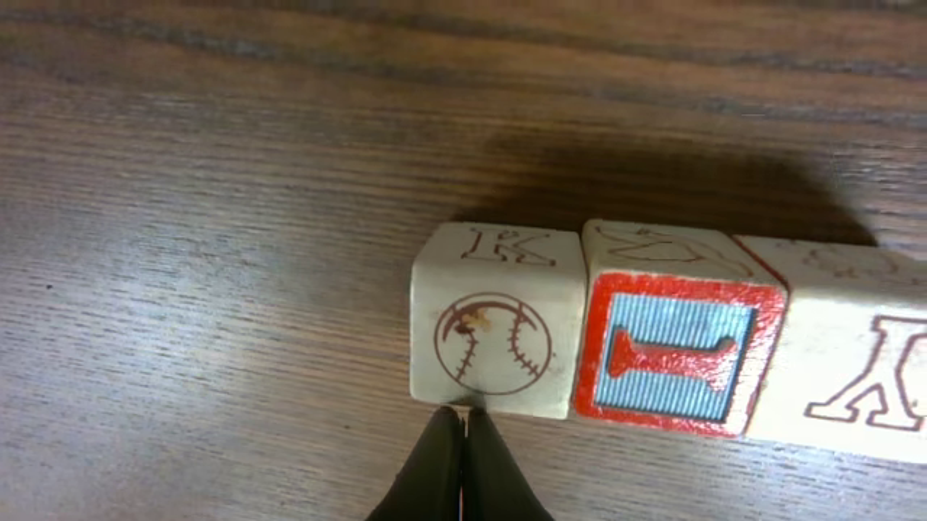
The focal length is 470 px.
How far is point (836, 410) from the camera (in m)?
0.076
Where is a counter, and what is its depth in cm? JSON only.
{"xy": [219, 217], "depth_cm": 12.0}
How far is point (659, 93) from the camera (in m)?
0.093
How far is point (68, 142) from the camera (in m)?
0.120
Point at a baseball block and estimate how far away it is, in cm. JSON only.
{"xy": [493, 345], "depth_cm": 8.4}
